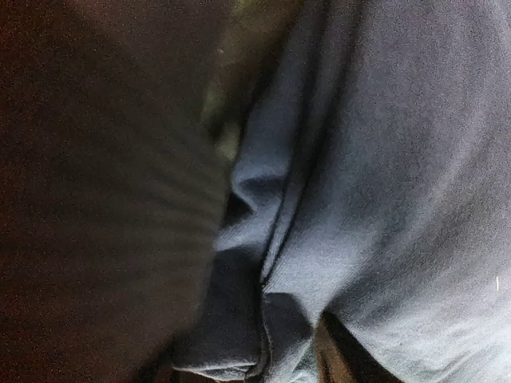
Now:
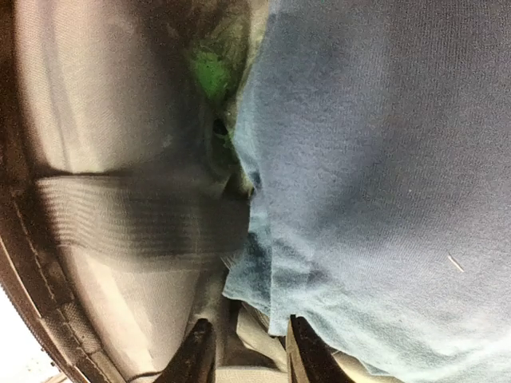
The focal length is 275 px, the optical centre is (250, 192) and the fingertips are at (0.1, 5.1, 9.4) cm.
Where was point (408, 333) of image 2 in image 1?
[405, 354]
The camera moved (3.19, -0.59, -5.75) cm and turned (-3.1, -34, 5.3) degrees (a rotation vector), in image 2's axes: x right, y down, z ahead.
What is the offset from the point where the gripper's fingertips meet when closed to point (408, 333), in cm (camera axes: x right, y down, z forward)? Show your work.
Same point in image 1: (405, 354)
Lens distortion: too large to triangulate
Estimated depth ~ 8.7 cm
Right of the camera ~ 6.3 cm
Down from the camera ~ 5.6 cm
Offset = (right, down, depth) - fingertips = (6.3, 5.6, 8.7) - (0.1, 5.1, 9.4) = (6.2, 0.5, -0.7) cm
Between the fingers? no
